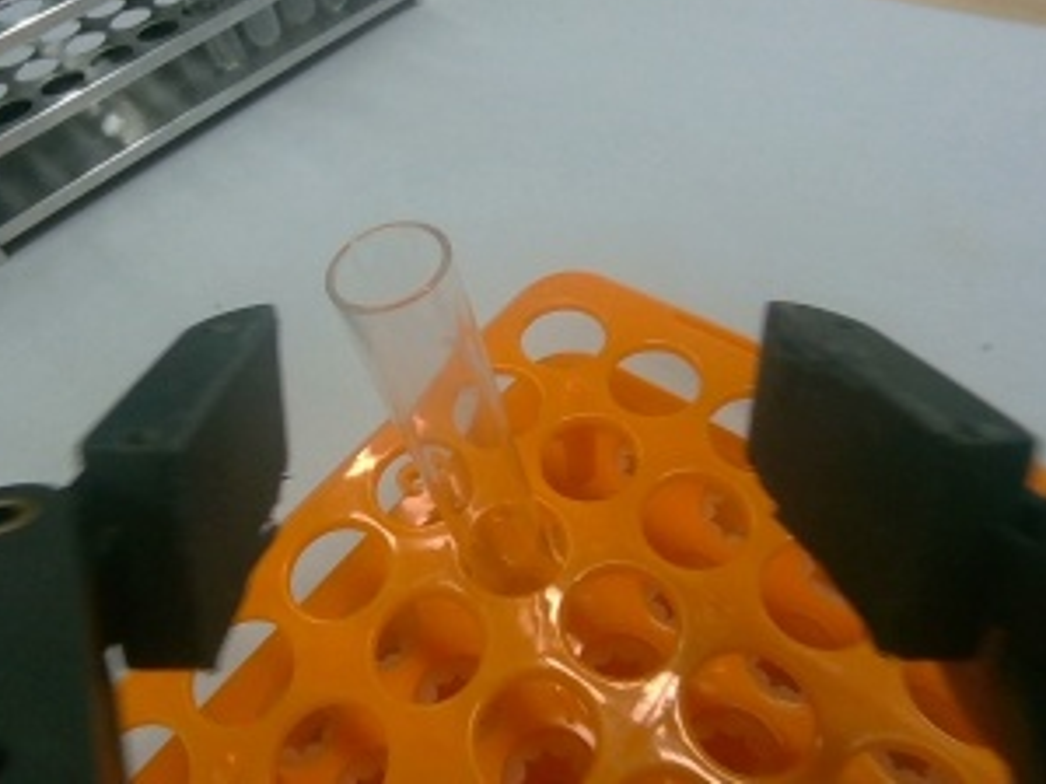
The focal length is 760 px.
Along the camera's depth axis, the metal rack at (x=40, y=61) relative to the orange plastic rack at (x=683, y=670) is farther.
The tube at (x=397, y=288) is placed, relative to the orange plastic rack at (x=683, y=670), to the left in this shot.
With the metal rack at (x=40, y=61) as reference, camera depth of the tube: closer.
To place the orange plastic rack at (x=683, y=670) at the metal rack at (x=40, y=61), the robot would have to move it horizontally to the left in the image.
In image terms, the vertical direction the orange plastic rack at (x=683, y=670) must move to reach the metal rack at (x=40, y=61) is up.
